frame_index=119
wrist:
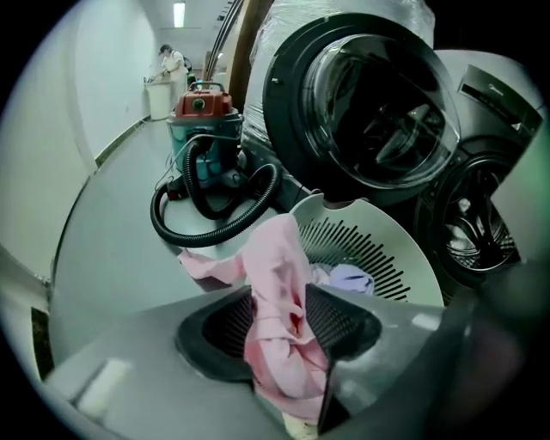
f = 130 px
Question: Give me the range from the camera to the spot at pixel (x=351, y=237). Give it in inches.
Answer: 11.9

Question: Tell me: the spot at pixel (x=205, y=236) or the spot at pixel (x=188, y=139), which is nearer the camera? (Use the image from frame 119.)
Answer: spot at pixel (x=205, y=236)

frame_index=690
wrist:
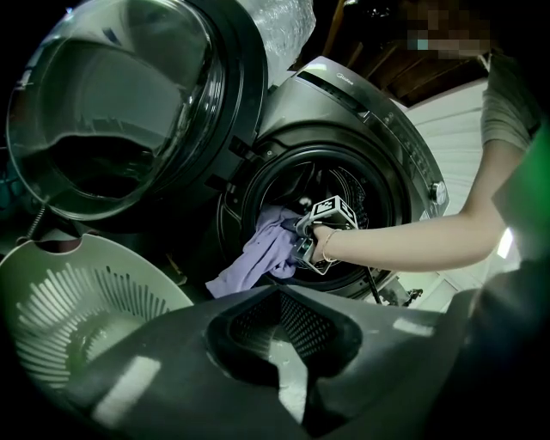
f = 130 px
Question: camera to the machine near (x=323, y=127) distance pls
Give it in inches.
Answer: 8.9

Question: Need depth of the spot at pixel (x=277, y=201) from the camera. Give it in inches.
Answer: 28.4

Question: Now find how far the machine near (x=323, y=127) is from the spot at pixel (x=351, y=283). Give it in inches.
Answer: 15.7

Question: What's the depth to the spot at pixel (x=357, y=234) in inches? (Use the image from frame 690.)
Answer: 7.9

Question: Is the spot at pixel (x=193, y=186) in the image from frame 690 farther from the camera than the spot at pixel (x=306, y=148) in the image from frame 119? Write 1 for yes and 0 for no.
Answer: 0

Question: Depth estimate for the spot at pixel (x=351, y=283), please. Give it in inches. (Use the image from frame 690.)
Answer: 12.5

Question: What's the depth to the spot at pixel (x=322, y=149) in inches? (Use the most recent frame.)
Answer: 9.6

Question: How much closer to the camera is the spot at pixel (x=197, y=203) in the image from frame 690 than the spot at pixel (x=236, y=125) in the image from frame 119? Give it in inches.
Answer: 7.8

